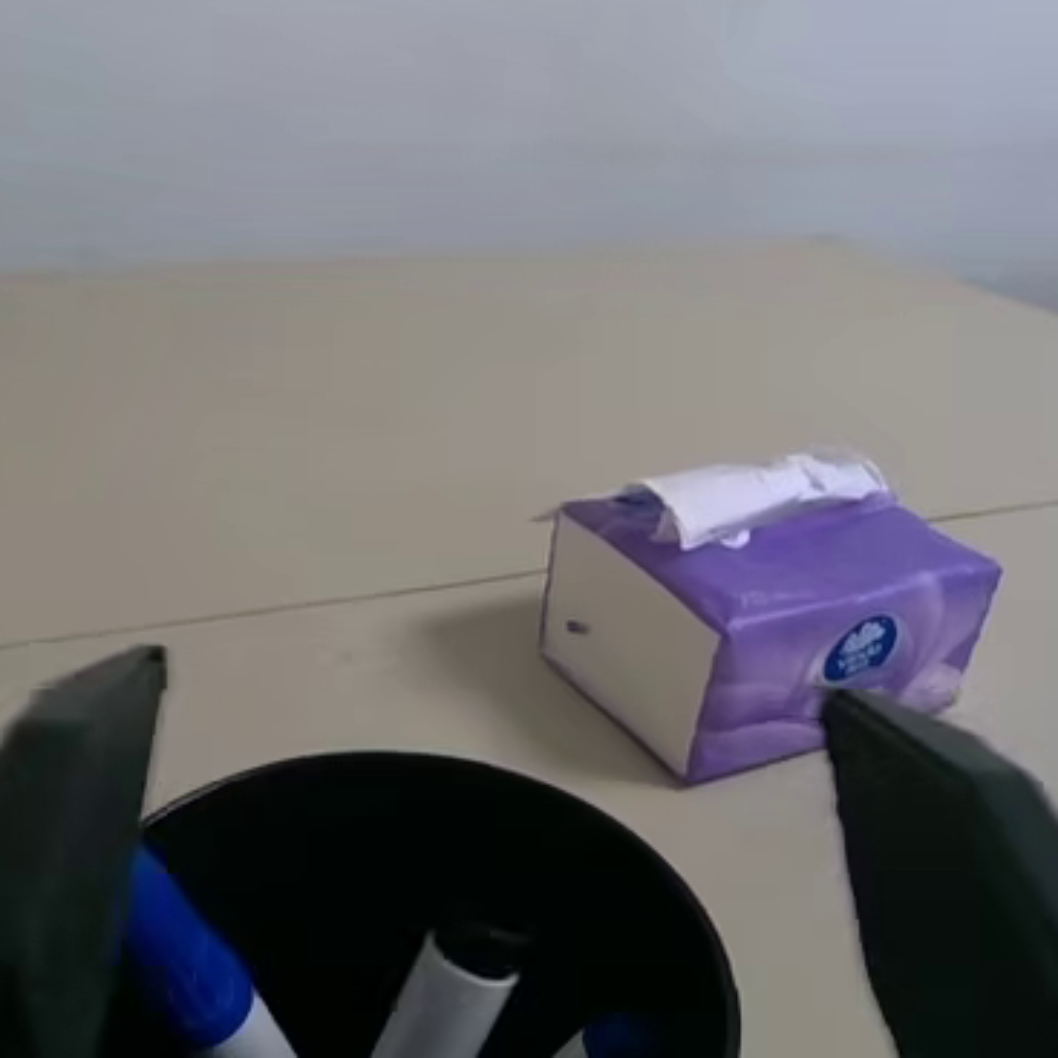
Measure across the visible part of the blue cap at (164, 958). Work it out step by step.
Physical span: about 1.1 cm
Edges: (140, 979), (206, 924)
Span in the image = sqrt((206 - 140)^2 + (979 - 924)^2) = 86 px
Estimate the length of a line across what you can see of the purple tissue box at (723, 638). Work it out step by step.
Physical span: about 14.9 cm
Edges: (540, 641), (978, 636)
Span in the image = sqrt((978 - 540)^2 + (641 - 636)^2) = 438 px
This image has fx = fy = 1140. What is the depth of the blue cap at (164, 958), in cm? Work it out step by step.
Distance = focal length * physical span / span in the image = 1140 * 1.1 / 86 = 14.6 cm
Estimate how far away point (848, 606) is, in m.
0.350
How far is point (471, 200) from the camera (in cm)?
127.2
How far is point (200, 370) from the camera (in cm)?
71.5
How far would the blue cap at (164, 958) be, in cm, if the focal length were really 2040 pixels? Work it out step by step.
Distance = focal length * physical span / span in the image = 2040 * 1.1 / 86 = 26.1 cm
